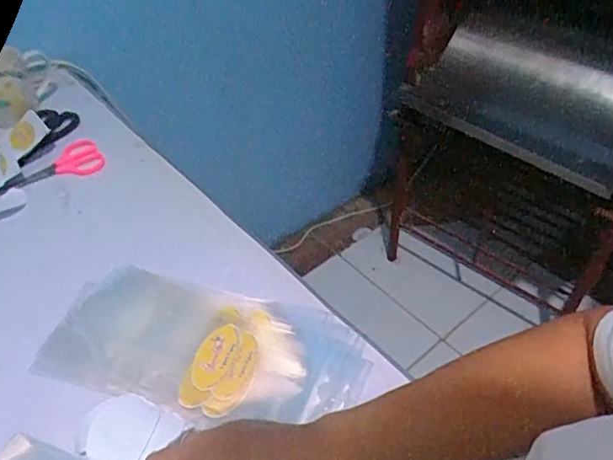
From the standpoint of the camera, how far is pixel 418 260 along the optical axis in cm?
155.4

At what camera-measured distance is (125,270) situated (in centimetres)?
55.9

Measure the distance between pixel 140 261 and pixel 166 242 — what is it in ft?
0.120

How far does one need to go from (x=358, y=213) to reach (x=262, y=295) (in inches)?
45.29

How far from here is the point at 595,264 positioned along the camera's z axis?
1196mm

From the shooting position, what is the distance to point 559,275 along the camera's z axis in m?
1.288

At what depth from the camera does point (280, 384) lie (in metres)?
0.442

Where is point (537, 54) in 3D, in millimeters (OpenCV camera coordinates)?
(410, -311, 921)

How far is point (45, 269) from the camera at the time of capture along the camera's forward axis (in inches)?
22.50

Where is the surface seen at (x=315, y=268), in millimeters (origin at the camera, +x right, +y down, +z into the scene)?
(26, 115, 1553)

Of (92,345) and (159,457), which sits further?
(92,345)

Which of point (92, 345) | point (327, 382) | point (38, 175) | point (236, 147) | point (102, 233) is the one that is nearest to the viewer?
point (327, 382)

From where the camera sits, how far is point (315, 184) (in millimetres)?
1518

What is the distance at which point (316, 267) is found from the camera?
1.555m

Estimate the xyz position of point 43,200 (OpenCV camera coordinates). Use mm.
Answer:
(-329, -36, 649)

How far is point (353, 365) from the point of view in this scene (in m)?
0.464

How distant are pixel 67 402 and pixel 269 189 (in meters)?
1.185

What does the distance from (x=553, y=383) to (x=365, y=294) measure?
1.194m

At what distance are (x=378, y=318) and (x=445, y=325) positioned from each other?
19.6 cm

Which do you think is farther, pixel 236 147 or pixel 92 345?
pixel 236 147

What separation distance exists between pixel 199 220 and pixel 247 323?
16.9 cm

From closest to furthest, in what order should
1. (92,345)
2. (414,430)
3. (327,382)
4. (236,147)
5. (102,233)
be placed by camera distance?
(414,430) → (327,382) → (92,345) → (102,233) → (236,147)

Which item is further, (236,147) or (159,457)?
(236,147)
